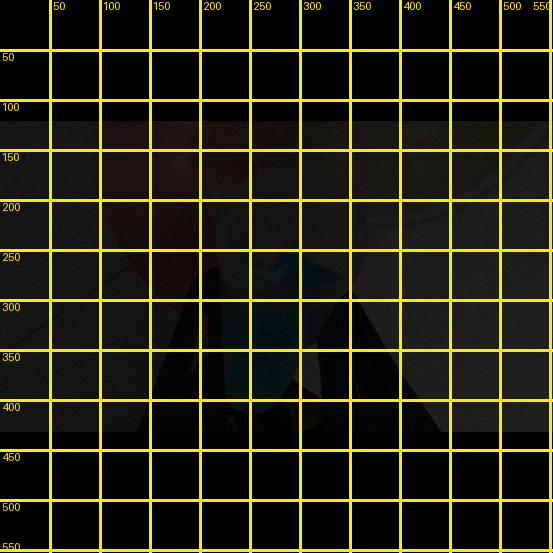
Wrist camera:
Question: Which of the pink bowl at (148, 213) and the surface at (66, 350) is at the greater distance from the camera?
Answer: surface at (66, 350)

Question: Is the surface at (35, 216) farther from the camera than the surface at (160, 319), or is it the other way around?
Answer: surface at (160, 319)

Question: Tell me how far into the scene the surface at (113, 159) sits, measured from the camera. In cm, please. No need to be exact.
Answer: 23

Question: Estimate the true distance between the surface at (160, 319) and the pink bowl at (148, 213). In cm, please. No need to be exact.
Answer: 30

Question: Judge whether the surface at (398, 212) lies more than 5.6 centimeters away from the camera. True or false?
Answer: true

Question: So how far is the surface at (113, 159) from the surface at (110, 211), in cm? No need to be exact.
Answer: 3

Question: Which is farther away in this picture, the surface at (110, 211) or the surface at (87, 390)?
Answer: surface at (87, 390)

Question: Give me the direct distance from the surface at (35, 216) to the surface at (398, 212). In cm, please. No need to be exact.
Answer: 28

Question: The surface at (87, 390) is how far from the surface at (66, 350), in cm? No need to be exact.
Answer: 9

